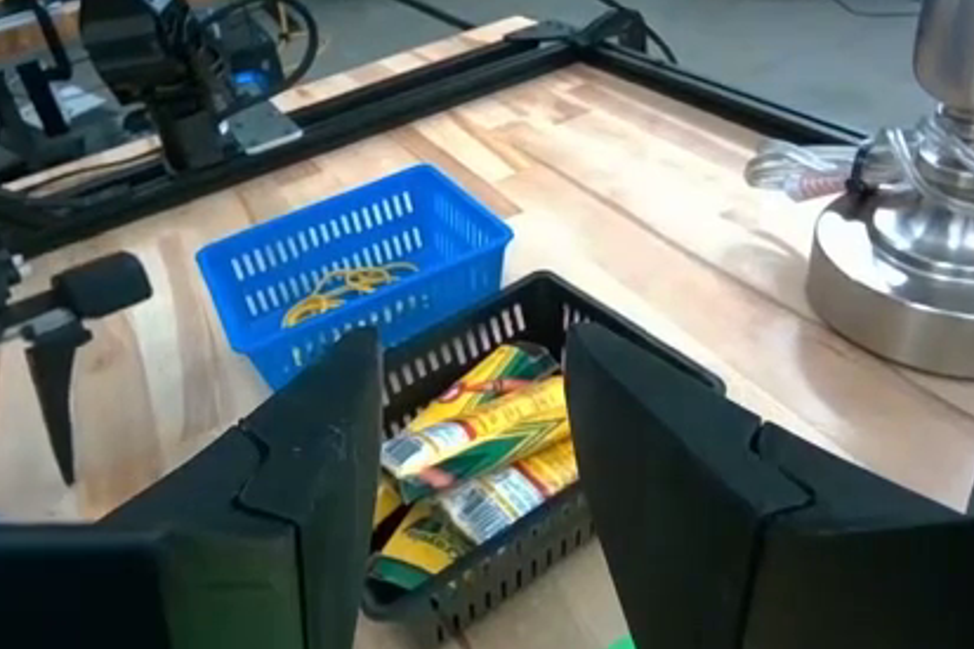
Operator: How should the TCP move, along its own three axes, to reach the yellow packet at pixel (428, 546)? Roughly is fine.
Robot: left by 1 cm / down by 16 cm / forward by 14 cm
Operator: In the approach direction, what's the distance between the fingertips and the black tray at pixel (538, 305)? Roughly is fine.
Robot: 24 cm
Operator: What left-right shift would put the TCP in line with the black tray at pixel (538, 305)? Roughly is fine.
Robot: right by 5 cm
